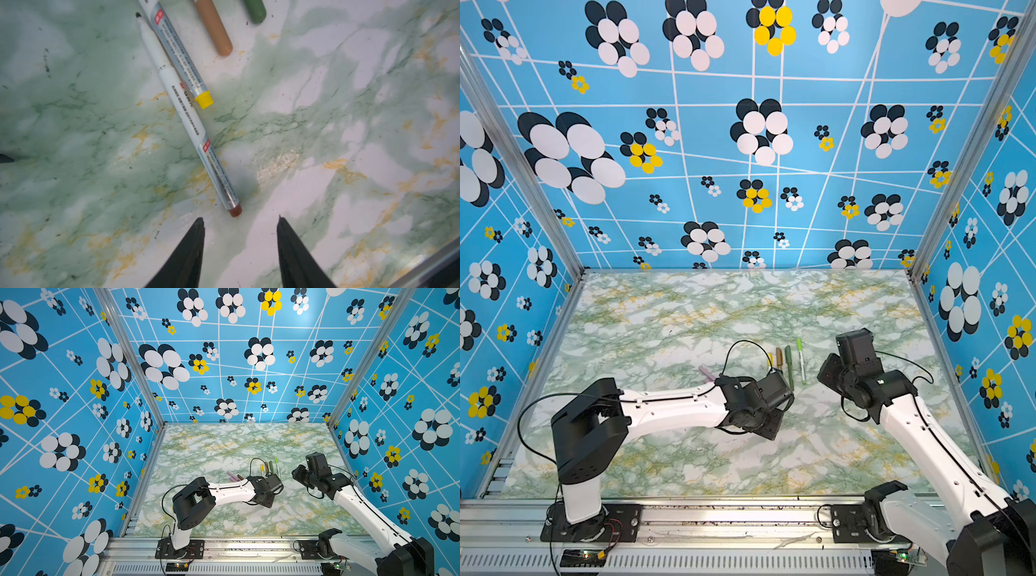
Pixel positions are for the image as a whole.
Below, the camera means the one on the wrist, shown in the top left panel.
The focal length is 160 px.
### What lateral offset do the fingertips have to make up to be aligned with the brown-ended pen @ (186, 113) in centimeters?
left 3.2

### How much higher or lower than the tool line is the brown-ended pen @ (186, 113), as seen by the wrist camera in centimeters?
up 5.3

